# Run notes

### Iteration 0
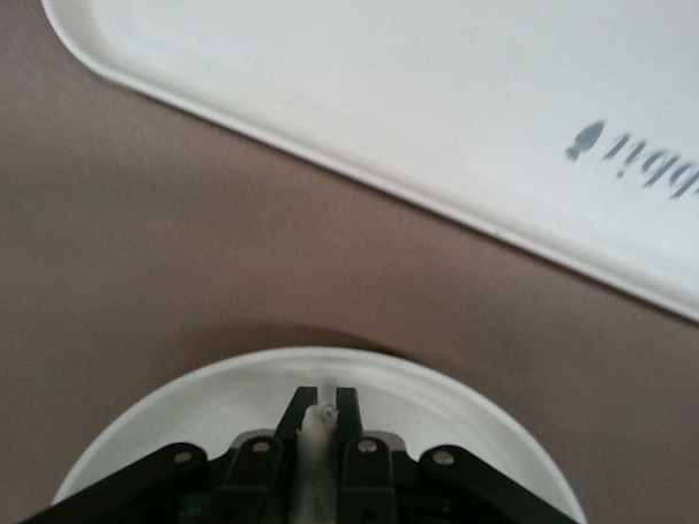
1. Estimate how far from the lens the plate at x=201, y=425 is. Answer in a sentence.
It's roughly 17 centimeters from the lens.
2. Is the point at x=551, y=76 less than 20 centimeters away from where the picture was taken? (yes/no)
Yes
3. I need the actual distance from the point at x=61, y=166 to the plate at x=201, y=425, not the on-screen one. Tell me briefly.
11 centimeters or so.
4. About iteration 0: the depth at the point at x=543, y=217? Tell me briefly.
Depth: 16 centimeters.

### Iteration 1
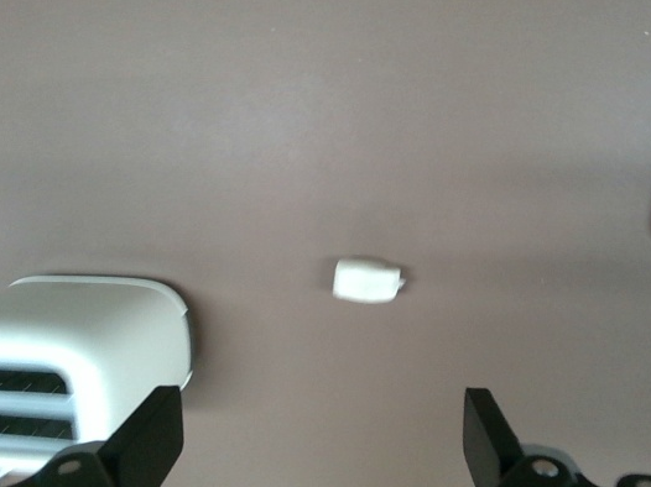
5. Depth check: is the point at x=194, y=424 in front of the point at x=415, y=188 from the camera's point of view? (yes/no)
No
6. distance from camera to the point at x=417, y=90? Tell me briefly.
46 centimeters.
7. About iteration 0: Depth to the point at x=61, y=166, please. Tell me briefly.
Roughly 16 centimeters.
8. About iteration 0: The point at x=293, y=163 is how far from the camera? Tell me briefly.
Roughly 16 centimeters.
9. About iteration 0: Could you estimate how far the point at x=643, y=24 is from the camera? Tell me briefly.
About 15 centimeters from the camera.
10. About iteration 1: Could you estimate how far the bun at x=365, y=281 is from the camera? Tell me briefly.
Looks like 46 centimeters.
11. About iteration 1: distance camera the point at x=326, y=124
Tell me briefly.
48 centimeters, roughly.
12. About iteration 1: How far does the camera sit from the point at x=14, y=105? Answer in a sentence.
Its depth is about 53 centimeters.
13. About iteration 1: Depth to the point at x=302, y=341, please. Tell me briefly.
Maybe 53 centimeters.
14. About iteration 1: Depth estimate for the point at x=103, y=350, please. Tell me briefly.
Maybe 41 centimeters.
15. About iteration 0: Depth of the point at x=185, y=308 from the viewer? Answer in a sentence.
It's about 17 centimeters away.
